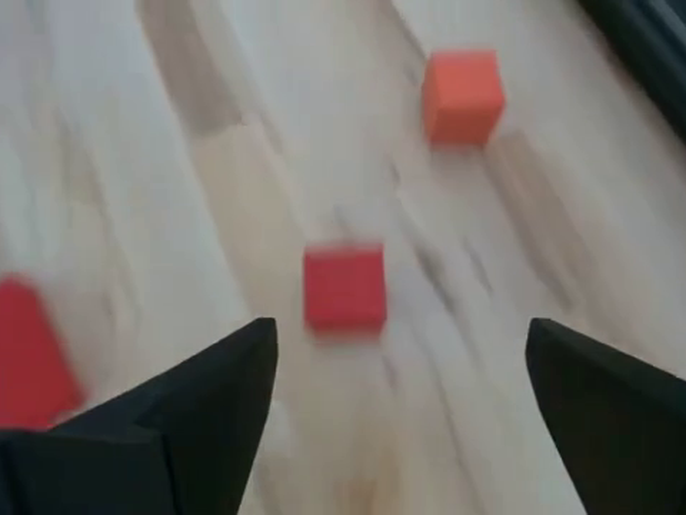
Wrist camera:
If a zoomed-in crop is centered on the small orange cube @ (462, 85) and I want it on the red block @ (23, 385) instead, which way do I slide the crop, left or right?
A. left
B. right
A.
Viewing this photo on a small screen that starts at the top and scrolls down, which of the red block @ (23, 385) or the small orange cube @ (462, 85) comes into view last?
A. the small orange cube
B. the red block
B.
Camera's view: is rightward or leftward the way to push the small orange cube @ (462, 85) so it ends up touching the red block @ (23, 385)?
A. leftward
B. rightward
A.
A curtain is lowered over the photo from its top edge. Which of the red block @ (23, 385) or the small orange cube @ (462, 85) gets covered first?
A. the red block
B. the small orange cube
B.
